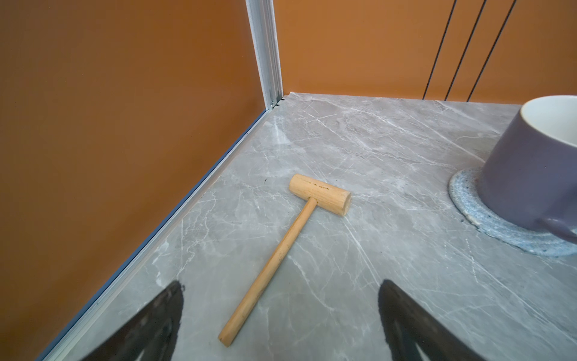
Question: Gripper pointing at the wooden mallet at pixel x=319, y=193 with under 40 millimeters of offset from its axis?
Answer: No

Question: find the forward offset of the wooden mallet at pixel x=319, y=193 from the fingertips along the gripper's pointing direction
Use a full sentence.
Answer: The forward distance from the fingertips along the tool axis to the wooden mallet at pixel x=319, y=193 is 13.8 centimeters.

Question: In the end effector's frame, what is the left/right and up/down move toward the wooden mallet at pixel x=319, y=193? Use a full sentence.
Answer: The in-plane displacement from the gripper axis to the wooden mallet at pixel x=319, y=193 amounts to 4.3 centimeters to the right and 3.4 centimeters down.

